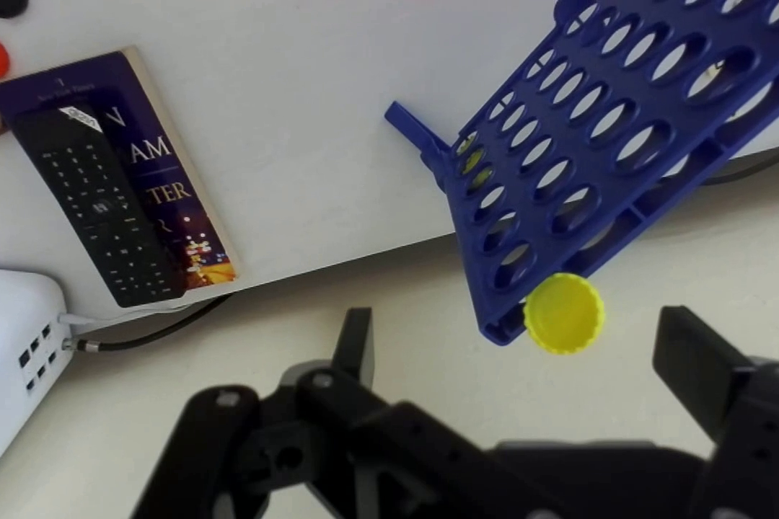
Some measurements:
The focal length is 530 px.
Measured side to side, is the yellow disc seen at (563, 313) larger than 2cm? Yes
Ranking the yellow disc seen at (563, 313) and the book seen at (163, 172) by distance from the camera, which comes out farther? The book
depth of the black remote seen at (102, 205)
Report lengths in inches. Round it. About 15in
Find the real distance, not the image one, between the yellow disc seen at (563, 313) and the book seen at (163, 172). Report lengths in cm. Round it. About 33cm
